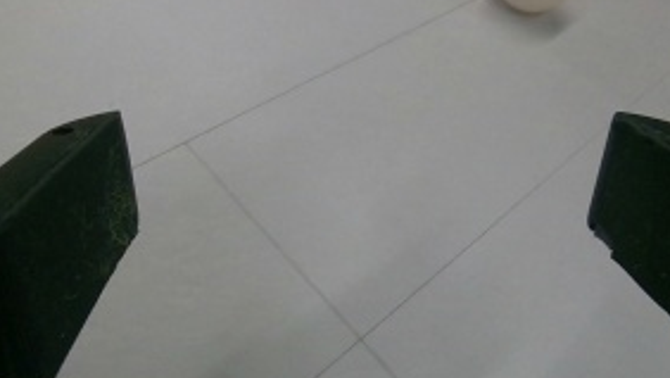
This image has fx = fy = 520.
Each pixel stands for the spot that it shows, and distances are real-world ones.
If I drew a straight line from pixel 29,179 to pixel 397,105, how long would it be?
=> 6.1 in
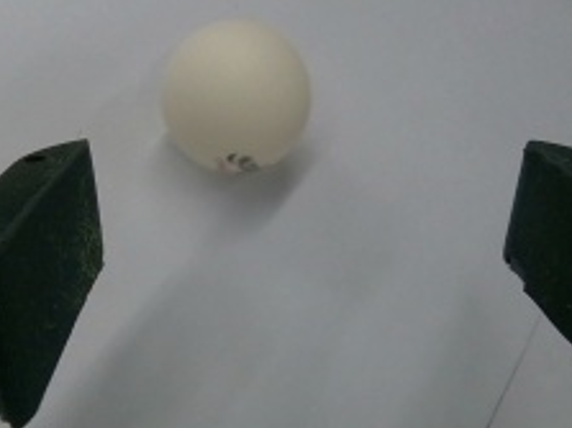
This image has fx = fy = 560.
If I drew a straight line from pixel 365,32 to pixel 311,339, how long would it be?
=> 4.7 in
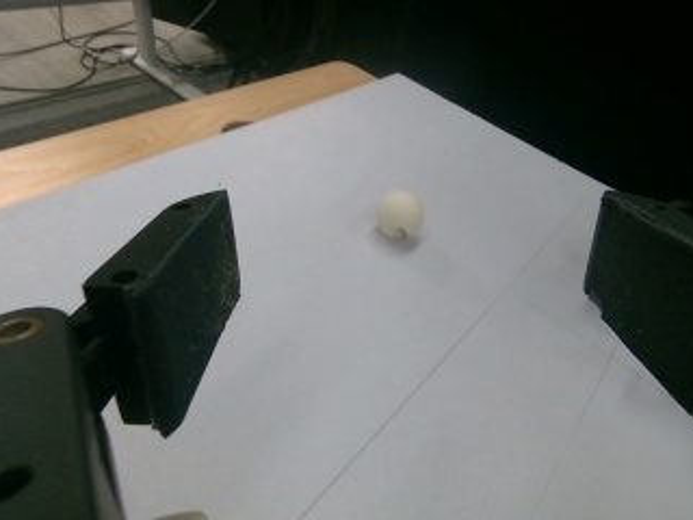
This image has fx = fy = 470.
If I drew a straight line from pixel 442,63 to pixel 631,328, how long would it be?
=> 57.5 in
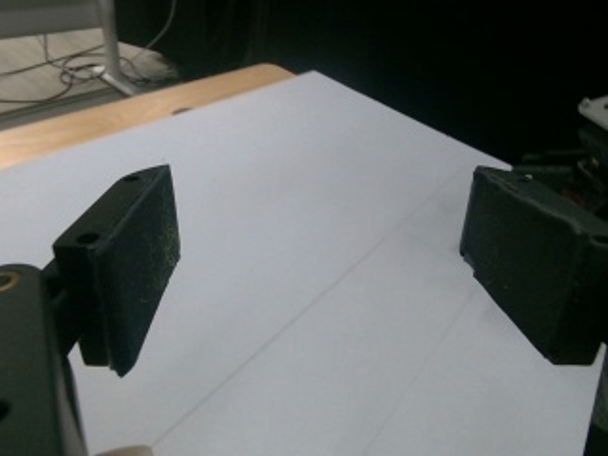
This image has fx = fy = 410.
If I drew a straight line from pixel 550,394 to pixel 333,394, how long would it be?
=> 6.4 in
